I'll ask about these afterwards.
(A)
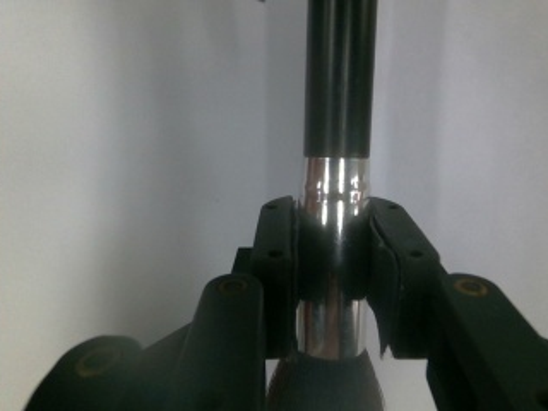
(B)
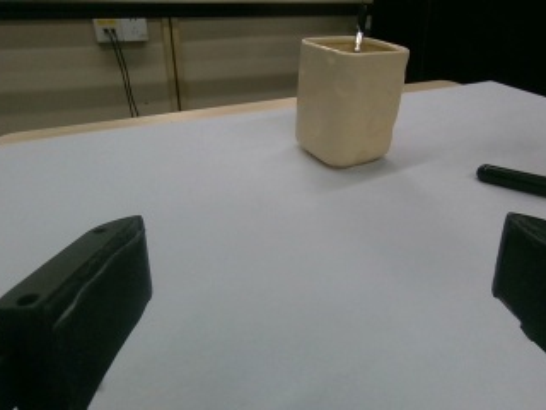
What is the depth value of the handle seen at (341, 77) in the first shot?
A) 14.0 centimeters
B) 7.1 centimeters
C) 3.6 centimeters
B

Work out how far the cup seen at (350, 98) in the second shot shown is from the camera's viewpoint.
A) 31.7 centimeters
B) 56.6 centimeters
A

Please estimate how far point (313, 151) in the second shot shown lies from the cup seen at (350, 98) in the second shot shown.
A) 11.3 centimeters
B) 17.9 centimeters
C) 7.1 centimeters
C

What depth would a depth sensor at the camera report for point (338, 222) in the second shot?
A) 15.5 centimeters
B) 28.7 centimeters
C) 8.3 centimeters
B

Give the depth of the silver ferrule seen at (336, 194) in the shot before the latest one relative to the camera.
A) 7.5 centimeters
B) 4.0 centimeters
A

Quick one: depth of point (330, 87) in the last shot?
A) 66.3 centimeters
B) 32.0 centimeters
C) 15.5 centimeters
B

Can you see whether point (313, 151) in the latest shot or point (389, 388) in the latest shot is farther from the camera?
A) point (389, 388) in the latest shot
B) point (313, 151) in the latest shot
B

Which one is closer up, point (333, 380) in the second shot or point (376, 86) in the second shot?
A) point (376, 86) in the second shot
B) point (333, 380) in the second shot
B

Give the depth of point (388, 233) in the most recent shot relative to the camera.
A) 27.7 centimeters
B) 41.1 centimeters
A

